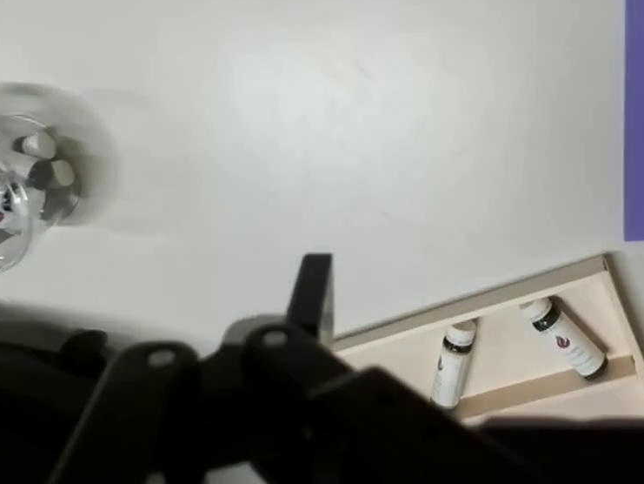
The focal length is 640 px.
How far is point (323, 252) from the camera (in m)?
0.515
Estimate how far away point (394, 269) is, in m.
0.509
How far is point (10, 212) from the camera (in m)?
0.483
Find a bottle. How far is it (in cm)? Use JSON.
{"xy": [553, 324], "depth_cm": 47.5}
